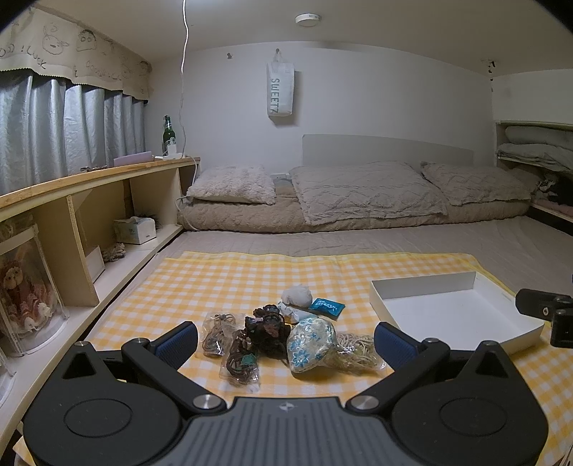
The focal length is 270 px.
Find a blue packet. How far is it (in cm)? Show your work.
Position in the image: (331, 308)
Edges: (313, 302), (341, 311)
Apparent size = √((341 − 313)² + (311 − 302)²) = 29 px
Actual size ≈ 6.5 cm
Depth = focal length × actual size / apparent size = 270 × 6.5 / 29 = 60.5 cm
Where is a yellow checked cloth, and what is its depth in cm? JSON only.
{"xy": [193, 285], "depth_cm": 65.5}
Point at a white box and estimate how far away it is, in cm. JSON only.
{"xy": [136, 230], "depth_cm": 85.3}
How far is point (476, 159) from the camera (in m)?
1.384
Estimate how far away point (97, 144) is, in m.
0.840
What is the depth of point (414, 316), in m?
0.511
